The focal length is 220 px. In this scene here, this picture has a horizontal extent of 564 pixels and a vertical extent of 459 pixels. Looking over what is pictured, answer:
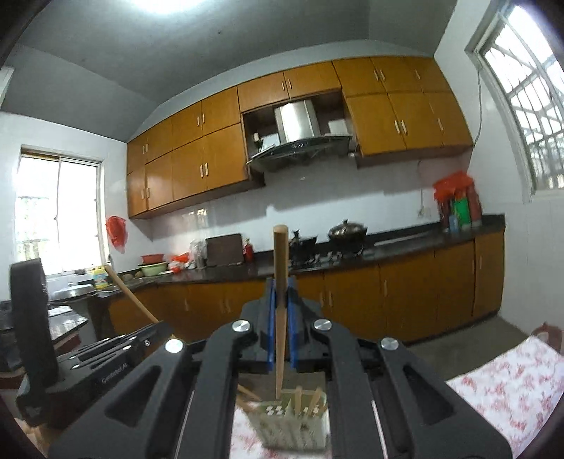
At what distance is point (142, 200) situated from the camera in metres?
2.04

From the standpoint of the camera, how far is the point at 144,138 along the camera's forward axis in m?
2.03

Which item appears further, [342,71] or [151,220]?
[151,220]

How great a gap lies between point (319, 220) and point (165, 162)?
1.67 meters

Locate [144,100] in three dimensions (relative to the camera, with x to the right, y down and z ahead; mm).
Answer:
(-1595, -1520, 1829)

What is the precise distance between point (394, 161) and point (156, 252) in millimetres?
2932

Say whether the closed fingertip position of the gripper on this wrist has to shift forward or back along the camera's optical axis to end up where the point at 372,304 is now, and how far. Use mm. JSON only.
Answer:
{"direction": "forward", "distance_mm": 1191}

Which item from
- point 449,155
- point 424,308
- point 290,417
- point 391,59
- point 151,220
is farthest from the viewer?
point 151,220

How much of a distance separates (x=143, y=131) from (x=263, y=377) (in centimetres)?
290.9

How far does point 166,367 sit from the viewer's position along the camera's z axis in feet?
0.17

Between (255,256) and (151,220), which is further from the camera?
(151,220)

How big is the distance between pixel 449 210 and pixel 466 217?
18.8cm

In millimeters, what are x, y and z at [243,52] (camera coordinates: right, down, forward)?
(-369, -1759, 1584)

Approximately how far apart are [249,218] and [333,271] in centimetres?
106.7

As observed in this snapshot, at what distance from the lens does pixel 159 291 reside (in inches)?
69.37

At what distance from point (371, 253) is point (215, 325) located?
4.433ft

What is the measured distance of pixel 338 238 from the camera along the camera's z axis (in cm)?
157.4

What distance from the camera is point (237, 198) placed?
2.17 m

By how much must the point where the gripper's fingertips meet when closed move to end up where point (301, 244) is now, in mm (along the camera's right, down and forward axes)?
(154, 68, 1456)

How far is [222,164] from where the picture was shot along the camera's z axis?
1766mm

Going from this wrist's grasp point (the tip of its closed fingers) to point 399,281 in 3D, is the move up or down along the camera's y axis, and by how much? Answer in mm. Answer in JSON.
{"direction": "down", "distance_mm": 302}

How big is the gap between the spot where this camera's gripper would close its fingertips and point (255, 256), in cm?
199.1

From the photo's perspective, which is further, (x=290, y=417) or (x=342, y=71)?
(x=342, y=71)

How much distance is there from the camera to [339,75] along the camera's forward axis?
1.49 meters

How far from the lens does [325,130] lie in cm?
191.2

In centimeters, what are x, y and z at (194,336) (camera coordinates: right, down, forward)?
(-78.1, 95.5, 168.6)

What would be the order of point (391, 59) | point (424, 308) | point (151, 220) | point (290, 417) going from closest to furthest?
point (290, 417)
point (424, 308)
point (391, 59)
point (151, 220)
